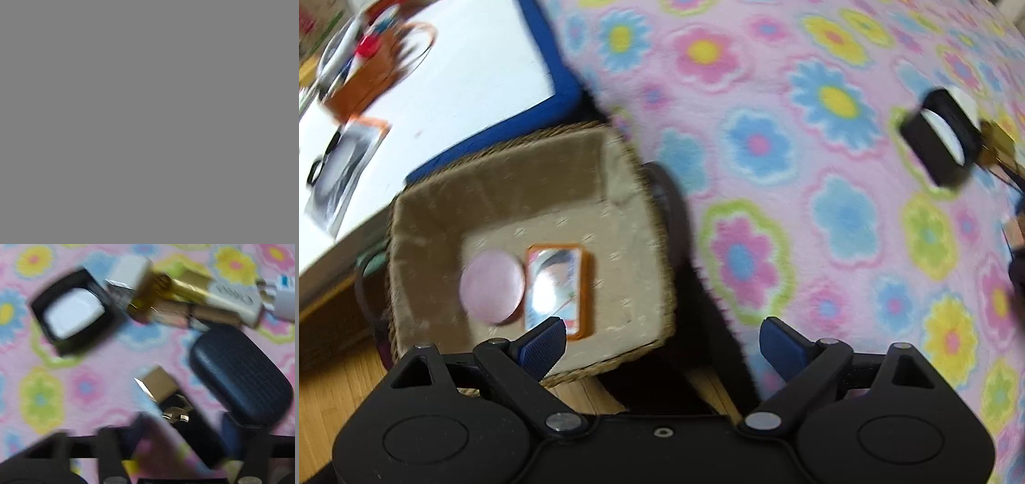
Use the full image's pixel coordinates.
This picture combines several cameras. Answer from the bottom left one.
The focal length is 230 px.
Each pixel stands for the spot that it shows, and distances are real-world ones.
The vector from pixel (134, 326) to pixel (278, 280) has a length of 5.3 inches.
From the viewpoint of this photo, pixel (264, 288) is 7.4 inches away.
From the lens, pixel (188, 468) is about 6.0 inches away.
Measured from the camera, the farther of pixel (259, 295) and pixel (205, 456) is pixel (259, 295).
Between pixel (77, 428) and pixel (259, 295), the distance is 7.9 inches.
